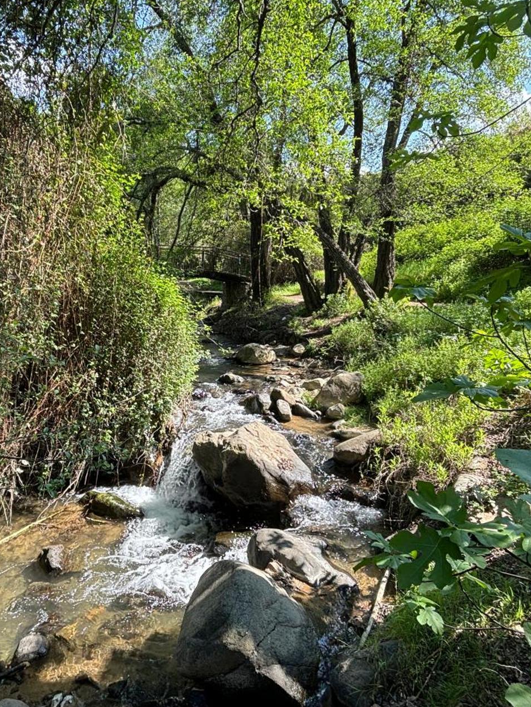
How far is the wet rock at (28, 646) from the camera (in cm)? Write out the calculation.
Endpoints: (15, 649), (48, 649)
Actual span ~ 22.4 cm
Span in the image = 48 - 15 = 33 px
Focal length ~ 450 px
Depth = focal length * actual span / span in the image = 450 * 22.4 / 33 = 305.5 cm
